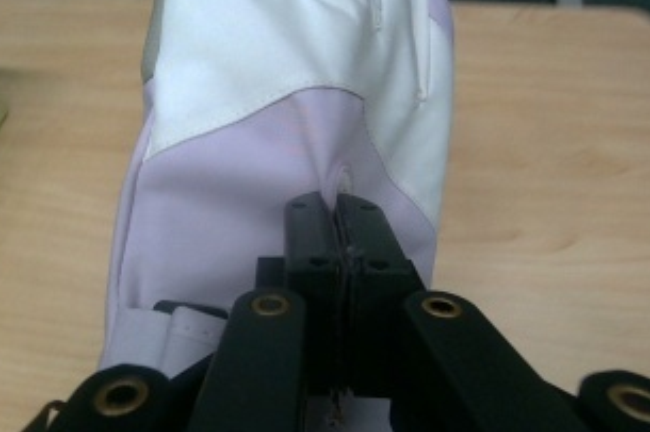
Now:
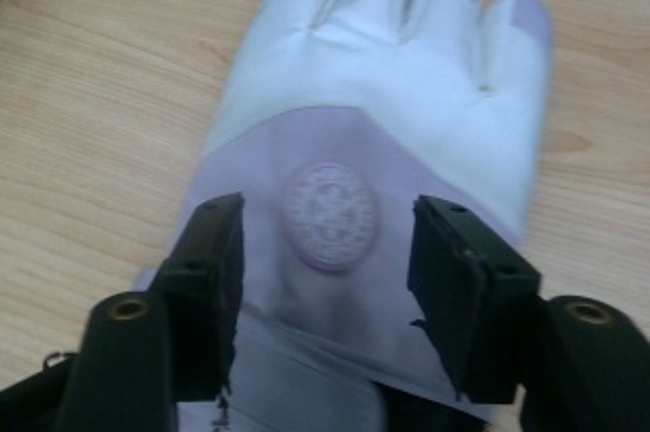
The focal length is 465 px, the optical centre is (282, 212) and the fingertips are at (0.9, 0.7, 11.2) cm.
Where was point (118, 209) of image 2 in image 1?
[65, 322]
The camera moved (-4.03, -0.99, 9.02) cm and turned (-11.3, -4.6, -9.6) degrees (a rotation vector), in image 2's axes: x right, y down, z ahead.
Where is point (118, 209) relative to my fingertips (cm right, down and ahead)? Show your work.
Match in image 1: (65, 322)
Lens distortion: small
Corrected for the turn = (65, 322) rotated by (11.3, 4.6, 9.6) degrees = (106, 194)
Shift in y = 194 - 209 = -15 px
Pixels from centre = 194 - 212 = -18 px
Depth = (focal length * move down - pixels from centre * move ahead) / shift = (465 * (-0.99) - (-18) * 9.02) / (-15) = (-460.35 - (-162.36)) / (-15) = -297.99 / (-15) = 19.9 cm
Right of the camera = (x - centre x) * depth / focal length = (118 - 282) * 19.9 / 465 = -7.0 cm
Down from the camera = (y - centre y) * depth / focal length = (209 - 212) * 19.9 / 465 = -0.1 cm
From the fingertips = (right, down, depth) - fingertips = (-7.0, -0.1, 19.9) - (0.9, 0.7, 11.2) = (-7.9, -0.8, 8.7) cm
Between the fingers? no
